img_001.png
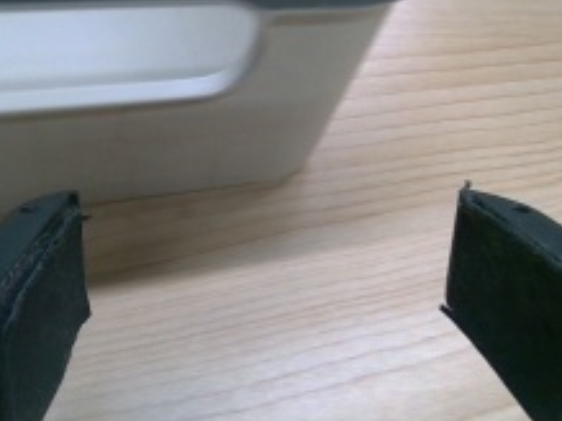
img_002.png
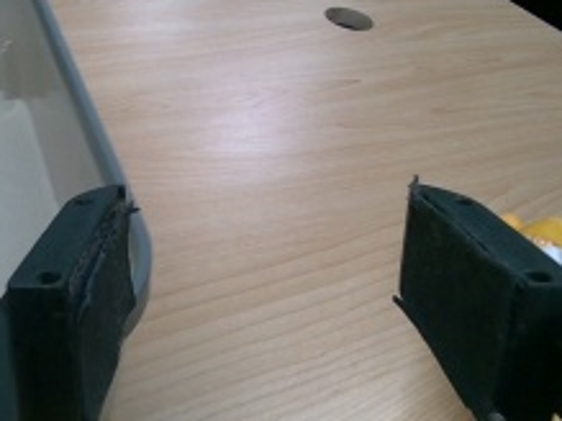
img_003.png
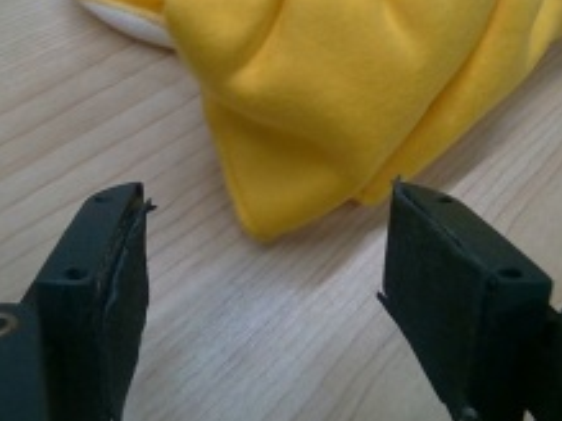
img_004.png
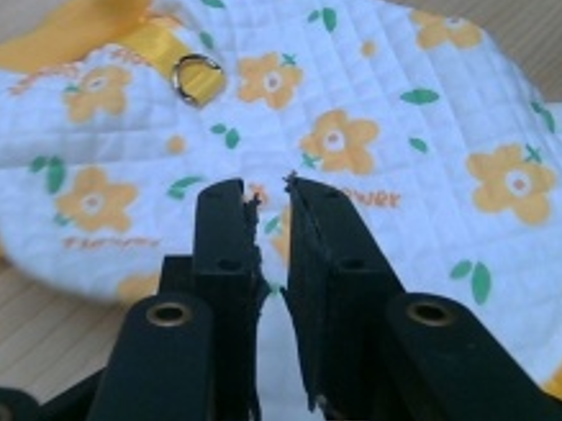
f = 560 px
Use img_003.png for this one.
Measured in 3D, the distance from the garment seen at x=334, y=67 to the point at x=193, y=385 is 8cm.
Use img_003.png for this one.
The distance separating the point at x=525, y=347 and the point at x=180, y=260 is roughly 9cm.
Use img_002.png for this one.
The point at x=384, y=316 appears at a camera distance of 30cm.
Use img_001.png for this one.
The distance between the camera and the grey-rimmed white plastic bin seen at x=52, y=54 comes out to 20cm.
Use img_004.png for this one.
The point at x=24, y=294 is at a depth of 19cm.
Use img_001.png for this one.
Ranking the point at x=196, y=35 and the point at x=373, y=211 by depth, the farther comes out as the point at x=196, y=35.
